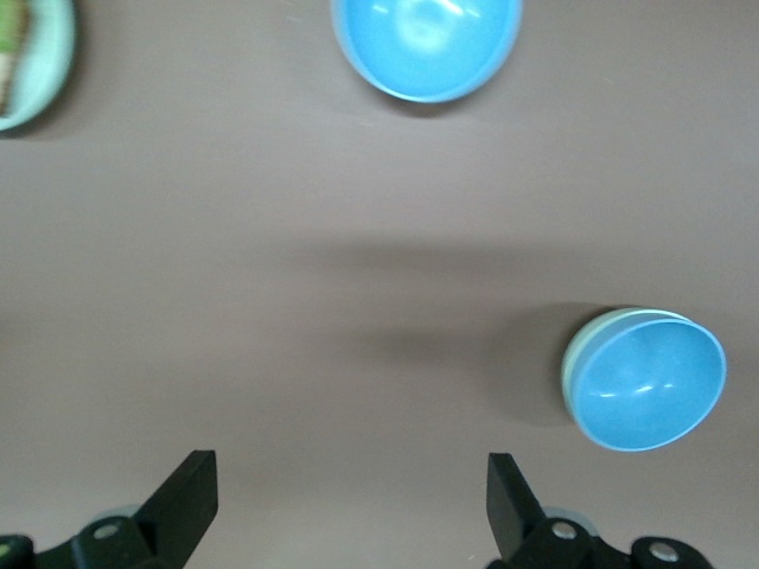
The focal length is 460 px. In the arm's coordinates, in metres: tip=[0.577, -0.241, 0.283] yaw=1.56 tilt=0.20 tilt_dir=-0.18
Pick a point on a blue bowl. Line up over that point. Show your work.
Blue bowl: pixel (422, 50)
Spot straight below the gripper: (382, 267)
Gap right in the picture: about 0.038 m
Gap up in the picture: about 0.190 m
Picture right, in the arm's axes = (cos(yaw), sin(yaw)) = (cos(1.56), sin(1.56)) = (0.011, 1.000)
Picture up, in the arm's axes = (-sin(yaw), cos(yaw)) = (-1.000, 0.011)
Move = gap right * picture right + gap up * picture up = 0.038 * (0.011, 1.000) + 0.190 * (-1.000, 0.011) = (-0.190, 0.040) m
Goal = tip + move = (0.577, -0.241) + (-0.190, 0.040) = (0.387, -0.201) m
Length of the move = sqrt((-0.190)^2 + 0.040^2) = 0.194 m
Lined up before the move (within 0.02 m)? 0.194 >= 0.02, so no
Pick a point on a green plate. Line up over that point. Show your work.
Green plate: pixel (45, 62)
Spot straight below the gripper: (382, 267)
Gap right in the picture: about -0.288 m
Gap up in the picture: about 0.190 m
Picture right, in the arm's axes = (cos(yaw), sin(yaw)) = (cos(1.56), sin(1.56)) = (0.011, 1.000)
Picture up, in the arm's axes = (-sin(yaw), cos(yaw)) = (-1.000, 0.011)
Move = gap right * picture right + gap up * picture up = -0.288 * (0.011, 1.000) + 0.190 * (-1.000, 0.011) = (-0.193, -0.286) m
Goal = tip + move = (0.577, -0.241) + (-0.193, -0.286) = (0.384, -0.527) m
Length of the move = sqrt((-0.193)^2 + (-0.286)^2) = 0.345 m
Lined up before the move (within 0.02 m)? 0.345 >= 0.02, so no
